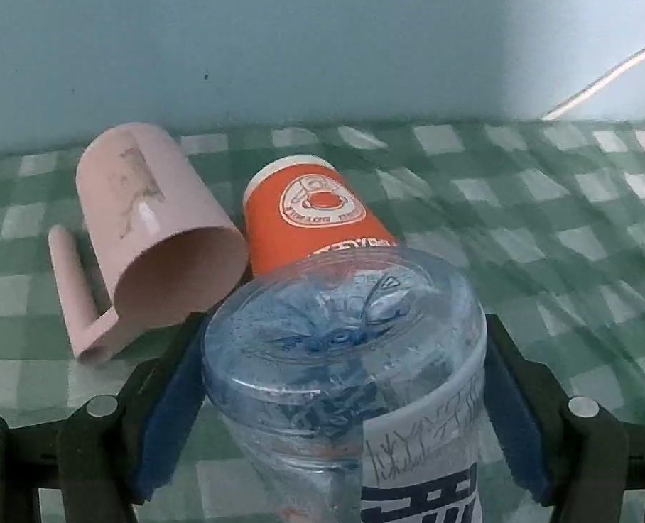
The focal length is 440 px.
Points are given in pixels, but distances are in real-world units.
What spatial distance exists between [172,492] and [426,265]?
16.6cm

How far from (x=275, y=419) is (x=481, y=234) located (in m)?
0.227

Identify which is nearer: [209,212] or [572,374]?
[209,212]

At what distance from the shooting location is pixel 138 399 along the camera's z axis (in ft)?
0.265

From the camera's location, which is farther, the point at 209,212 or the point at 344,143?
the point at 344,143

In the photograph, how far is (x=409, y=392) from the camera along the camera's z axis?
3.14 inches

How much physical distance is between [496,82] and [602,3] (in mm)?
117

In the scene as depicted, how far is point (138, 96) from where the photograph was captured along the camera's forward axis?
0.273 meters

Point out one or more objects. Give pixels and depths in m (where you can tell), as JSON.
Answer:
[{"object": "orange paper cup", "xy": [312, 219], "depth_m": 0.186}, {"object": "clear plastic cup", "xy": [351, 407]}]

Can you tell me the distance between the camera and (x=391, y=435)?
0.080m

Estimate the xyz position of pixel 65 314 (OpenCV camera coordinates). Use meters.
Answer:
(-0.139, 0.033, 0.207)

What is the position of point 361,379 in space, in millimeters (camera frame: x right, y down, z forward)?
(7, 22, 80)

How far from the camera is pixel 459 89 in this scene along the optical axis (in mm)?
314

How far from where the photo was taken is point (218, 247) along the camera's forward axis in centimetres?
20.9

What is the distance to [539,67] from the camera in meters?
0.301

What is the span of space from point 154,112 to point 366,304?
0.849 feet

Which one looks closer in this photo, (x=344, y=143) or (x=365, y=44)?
(x=365, y=44)

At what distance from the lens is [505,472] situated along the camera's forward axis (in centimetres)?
19.3
